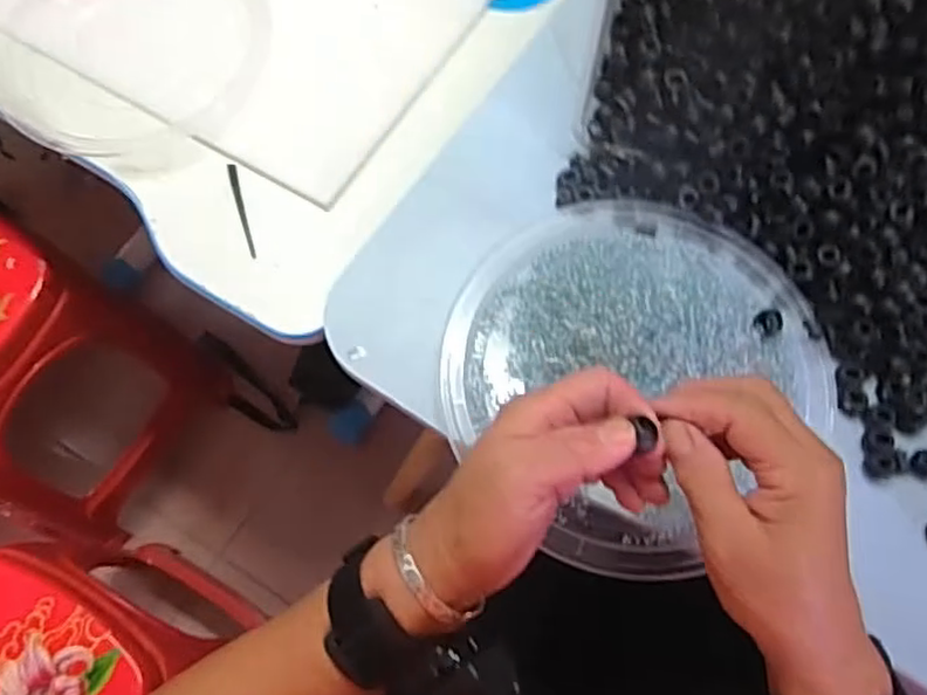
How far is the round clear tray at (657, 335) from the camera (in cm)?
48.0
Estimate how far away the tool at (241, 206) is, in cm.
62.0
